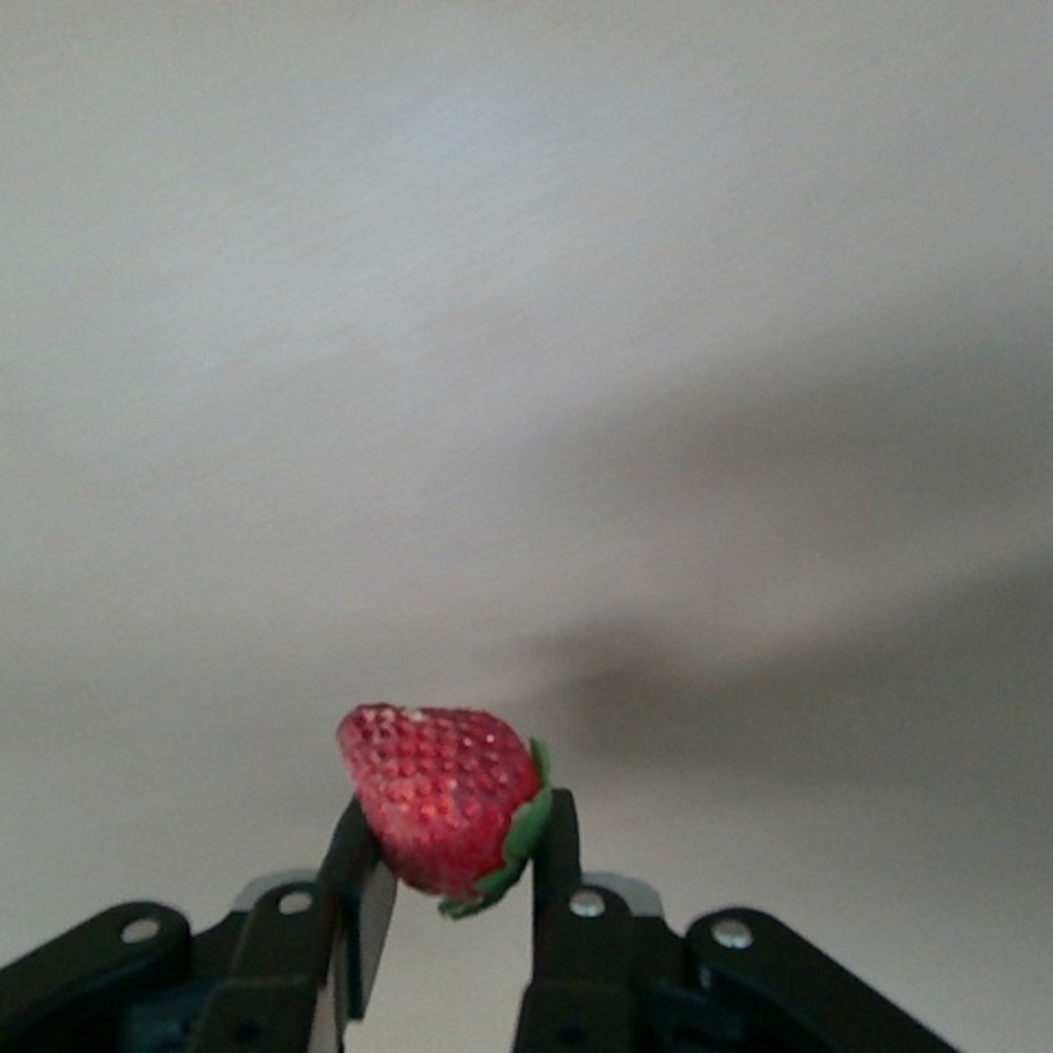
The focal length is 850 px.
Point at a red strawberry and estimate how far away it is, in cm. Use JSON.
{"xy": [453, 788], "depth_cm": 13.3}
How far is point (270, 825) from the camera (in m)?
0.241
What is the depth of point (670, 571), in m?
0.204
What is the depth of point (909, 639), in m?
0.197
